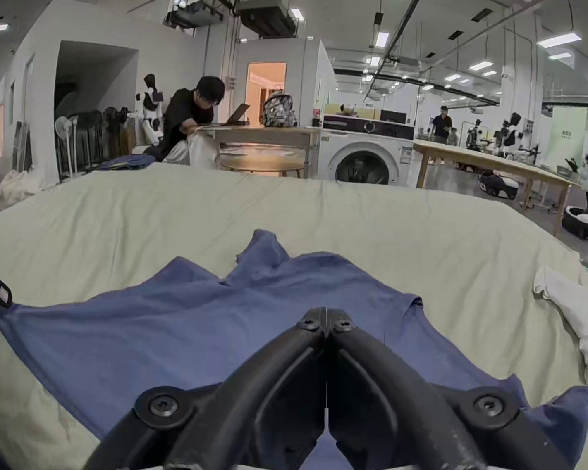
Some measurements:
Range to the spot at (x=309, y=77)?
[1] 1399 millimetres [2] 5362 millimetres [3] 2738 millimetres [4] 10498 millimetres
[2]
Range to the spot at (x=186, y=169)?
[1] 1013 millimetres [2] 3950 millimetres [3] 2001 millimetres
[1]
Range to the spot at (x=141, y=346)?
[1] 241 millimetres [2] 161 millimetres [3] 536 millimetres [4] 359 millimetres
[1]
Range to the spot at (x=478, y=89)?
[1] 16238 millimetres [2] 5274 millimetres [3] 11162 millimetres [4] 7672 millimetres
[2]
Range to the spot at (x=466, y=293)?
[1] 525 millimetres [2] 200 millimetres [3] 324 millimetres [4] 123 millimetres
[3]
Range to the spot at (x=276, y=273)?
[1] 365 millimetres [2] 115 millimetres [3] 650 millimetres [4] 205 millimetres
[1]
